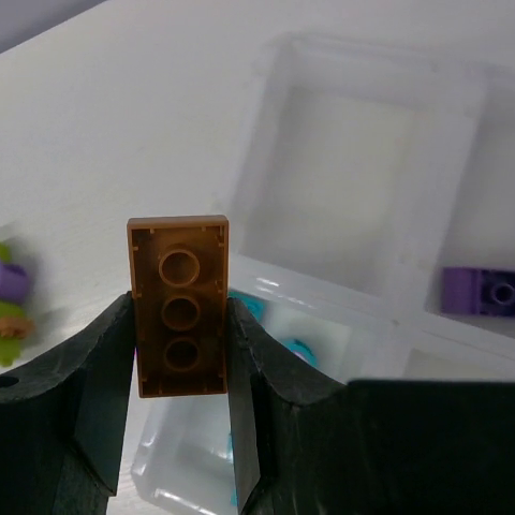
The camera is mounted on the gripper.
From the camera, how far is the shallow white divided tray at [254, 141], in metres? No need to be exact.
approx. 0.26 metres
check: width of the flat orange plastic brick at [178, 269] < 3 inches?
yes
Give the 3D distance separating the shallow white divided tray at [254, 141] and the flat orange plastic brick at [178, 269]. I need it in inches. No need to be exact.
approx. 6 inches
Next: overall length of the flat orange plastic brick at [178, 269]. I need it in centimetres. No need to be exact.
approx. 6 centimetres
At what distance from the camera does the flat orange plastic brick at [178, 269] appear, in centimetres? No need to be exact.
approx. 13 centimetres
